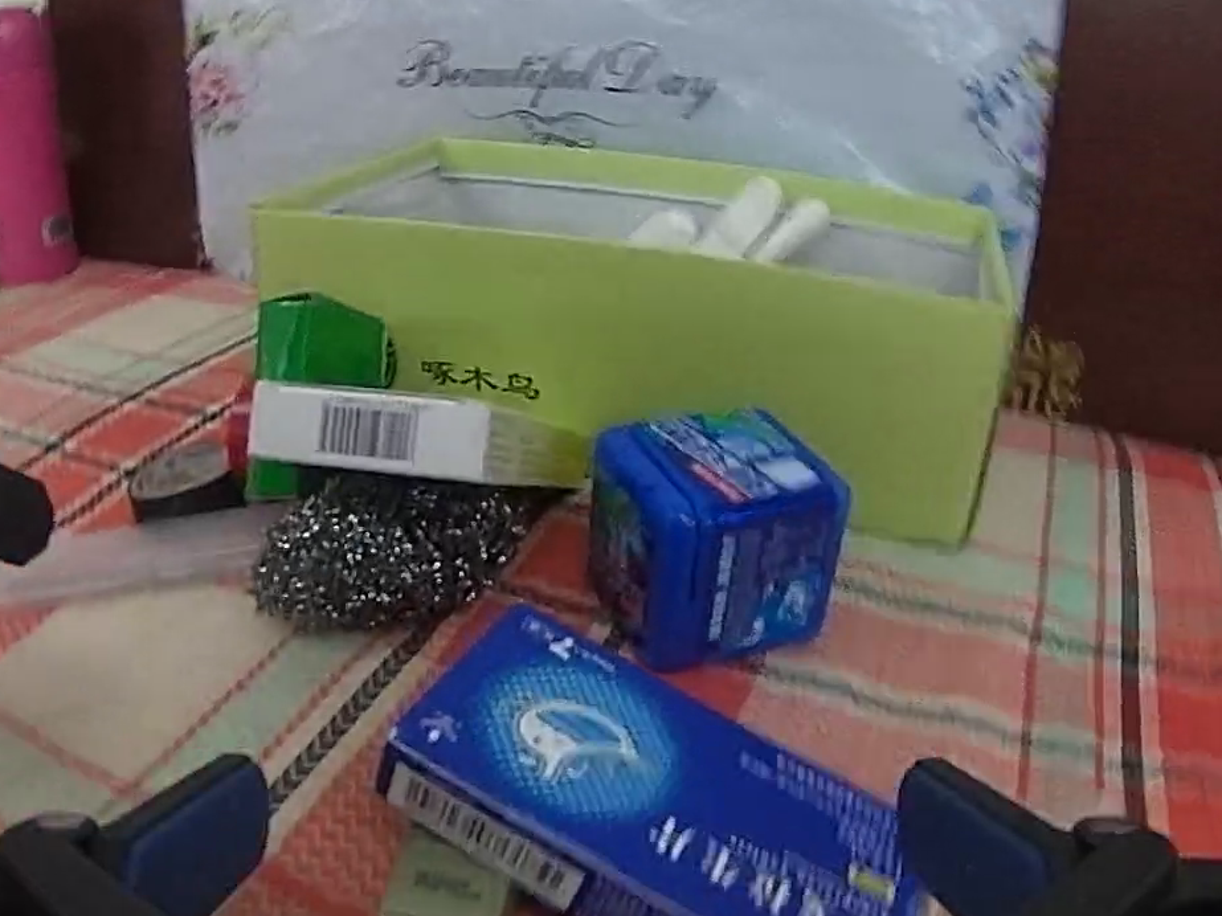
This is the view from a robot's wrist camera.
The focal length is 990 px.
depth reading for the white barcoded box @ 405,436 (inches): 9.4
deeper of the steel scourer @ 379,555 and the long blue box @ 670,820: steel scourer
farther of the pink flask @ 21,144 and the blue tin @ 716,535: pink flask
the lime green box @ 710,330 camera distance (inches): 12.3
